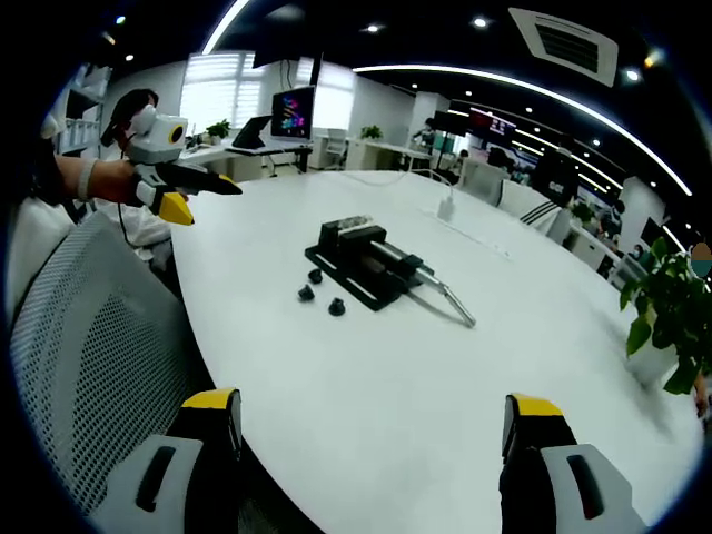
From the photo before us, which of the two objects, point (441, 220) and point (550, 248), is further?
point (550, 248)

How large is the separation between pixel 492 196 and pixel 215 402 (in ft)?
4.165

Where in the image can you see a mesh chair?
[83, 356]

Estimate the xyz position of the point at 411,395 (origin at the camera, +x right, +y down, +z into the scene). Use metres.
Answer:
(0.038, 0.098, 0.189)

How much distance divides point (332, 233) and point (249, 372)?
0.218 meters

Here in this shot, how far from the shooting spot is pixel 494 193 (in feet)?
3.295

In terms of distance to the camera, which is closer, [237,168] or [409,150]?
[237,168]

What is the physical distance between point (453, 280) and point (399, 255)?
11.3 centimetres

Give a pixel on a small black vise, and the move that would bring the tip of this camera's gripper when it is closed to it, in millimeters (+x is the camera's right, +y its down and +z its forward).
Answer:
(367, 264), offset (-4, -87, 172)

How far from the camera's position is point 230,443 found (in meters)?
0.060

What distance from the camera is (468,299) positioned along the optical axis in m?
0.322

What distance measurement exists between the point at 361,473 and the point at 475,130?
3.336 m

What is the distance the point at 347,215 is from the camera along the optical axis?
1.625 feet

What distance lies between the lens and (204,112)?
234.6cm

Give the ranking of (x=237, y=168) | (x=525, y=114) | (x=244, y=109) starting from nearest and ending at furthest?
(x=237, y=168)
(x=244, y=109)
(x=525, y=114)

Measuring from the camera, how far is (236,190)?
30.1 centimetres

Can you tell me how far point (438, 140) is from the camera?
3.550 metres

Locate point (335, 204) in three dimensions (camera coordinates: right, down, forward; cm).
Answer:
(-7.8, -19.4, 54.5)

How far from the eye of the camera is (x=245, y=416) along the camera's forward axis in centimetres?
14.5
